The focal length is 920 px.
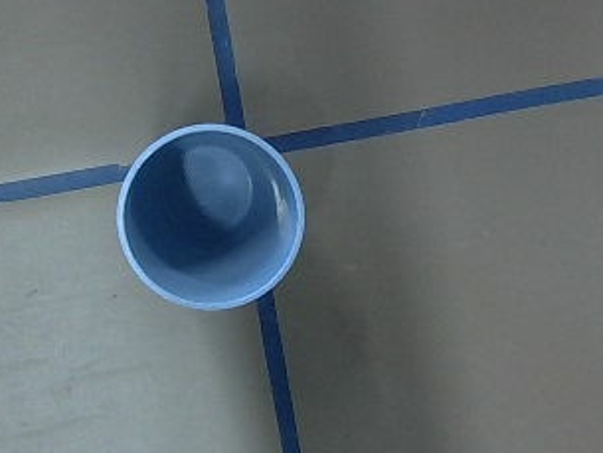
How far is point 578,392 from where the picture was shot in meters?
0.531

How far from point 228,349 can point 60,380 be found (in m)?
0.091

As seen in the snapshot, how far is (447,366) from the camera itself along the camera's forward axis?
51.9 cm

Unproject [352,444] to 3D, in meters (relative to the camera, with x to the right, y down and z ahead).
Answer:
(0.029, 0.121, 0.518)

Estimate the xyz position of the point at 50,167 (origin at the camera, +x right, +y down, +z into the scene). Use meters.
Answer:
(-0.131, -0.031, 0.475)

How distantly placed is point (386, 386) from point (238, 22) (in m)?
0.215

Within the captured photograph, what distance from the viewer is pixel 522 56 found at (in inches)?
19.62

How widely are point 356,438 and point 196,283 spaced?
14.5 cm

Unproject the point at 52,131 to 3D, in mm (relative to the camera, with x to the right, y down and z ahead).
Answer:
(-129, -49, 472)

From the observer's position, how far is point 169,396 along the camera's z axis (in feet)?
1.643

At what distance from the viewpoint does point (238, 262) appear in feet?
1.556

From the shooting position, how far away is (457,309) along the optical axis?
1.688 feet

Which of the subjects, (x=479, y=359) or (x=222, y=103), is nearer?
(x=222, y=103)

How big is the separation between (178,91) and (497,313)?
214 millimetres

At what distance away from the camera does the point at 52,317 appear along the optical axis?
486mm

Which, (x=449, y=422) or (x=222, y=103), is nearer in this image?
(x=222, y=103)

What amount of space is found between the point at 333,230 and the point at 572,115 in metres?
0.146

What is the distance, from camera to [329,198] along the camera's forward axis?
496 millimetres

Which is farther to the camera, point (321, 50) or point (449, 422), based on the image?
point (449, 422)

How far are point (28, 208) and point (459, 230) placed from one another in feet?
0.761

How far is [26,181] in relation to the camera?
0.474 m
